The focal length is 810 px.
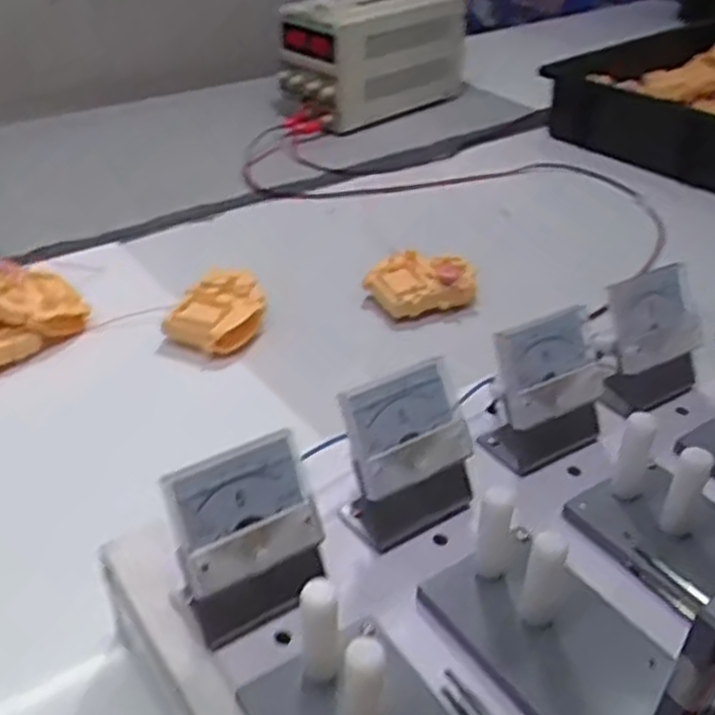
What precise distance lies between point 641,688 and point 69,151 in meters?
0.932

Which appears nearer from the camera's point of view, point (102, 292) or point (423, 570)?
point (423, 570)

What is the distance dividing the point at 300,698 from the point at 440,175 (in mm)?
814

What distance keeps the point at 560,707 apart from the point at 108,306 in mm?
566

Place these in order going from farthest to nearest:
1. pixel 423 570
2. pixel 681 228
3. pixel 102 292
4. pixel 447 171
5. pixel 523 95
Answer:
pixel 523 95 → pixel 447 171 → pixel 681 228 → pixel 102 292 → pixel 423 570

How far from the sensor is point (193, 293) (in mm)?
702

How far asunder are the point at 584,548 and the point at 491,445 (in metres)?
0.093

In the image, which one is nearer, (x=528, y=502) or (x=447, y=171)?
(x=528, y=502)

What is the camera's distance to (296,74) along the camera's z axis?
45.36 inches

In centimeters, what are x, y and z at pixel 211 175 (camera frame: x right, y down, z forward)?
(-18.4, -22.9, 101.4)

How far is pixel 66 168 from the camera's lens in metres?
1.038

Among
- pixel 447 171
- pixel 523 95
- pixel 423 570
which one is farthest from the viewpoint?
pixel 523 95

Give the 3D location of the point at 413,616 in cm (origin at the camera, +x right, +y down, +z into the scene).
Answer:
(2.6, 12.2, 38.2)

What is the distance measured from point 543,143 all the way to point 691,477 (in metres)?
0.871

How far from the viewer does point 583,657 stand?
1.177ft

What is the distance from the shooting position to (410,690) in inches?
13.25

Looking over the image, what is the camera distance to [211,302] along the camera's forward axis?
68.8 cm

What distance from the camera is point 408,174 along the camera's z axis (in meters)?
1.029

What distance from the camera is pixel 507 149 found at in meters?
1.136

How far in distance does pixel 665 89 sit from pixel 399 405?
3.681 ft

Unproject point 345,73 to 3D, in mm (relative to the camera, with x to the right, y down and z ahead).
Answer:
(-16, -396, 1125)

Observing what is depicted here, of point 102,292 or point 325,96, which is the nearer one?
point 102,292

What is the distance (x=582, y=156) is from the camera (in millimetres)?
1115
